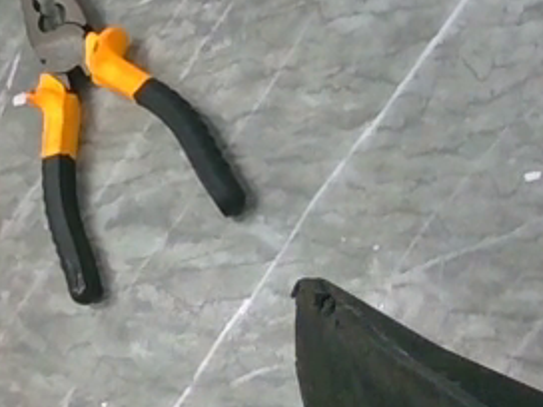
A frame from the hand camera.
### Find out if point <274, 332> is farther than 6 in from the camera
Yes.

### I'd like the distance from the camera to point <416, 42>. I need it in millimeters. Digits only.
294

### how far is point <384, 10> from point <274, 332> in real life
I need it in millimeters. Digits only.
112

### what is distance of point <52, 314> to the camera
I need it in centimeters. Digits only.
32.3

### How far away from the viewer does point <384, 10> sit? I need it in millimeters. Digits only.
301

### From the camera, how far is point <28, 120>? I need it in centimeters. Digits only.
35.3

